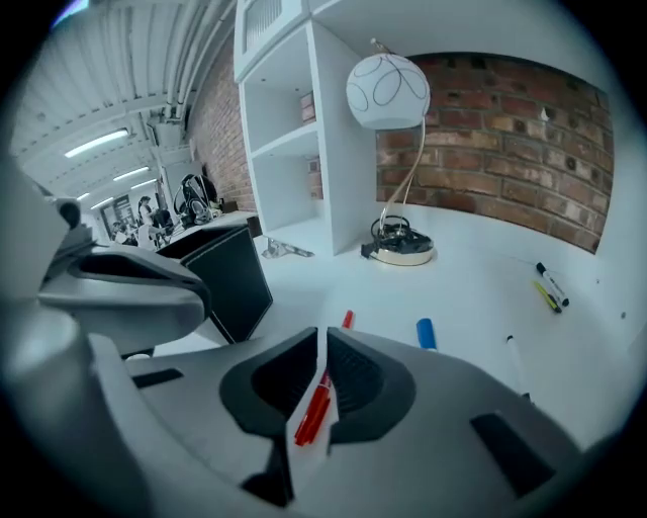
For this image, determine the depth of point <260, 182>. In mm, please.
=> It's 416 mm away.
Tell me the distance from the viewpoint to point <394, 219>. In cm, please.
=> 41.2 cm from the camera.
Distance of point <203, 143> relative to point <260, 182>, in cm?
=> Close to 223.2 cm.
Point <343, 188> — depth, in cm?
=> I'd say 28.8 cm.
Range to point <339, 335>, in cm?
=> Roughly 9.0 cm from the viewpoint.
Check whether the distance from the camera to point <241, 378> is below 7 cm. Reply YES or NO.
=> YES
